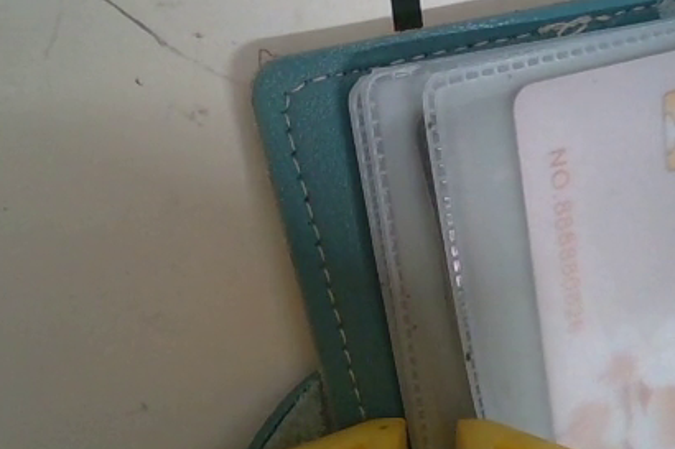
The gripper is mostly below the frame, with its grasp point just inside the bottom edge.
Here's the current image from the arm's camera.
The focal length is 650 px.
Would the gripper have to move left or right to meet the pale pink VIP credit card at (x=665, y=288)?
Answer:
right
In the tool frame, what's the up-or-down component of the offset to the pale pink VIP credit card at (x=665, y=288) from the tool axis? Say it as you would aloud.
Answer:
two centimetres up
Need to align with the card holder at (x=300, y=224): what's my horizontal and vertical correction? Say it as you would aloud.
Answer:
two centimetres to the left and three centimetres up
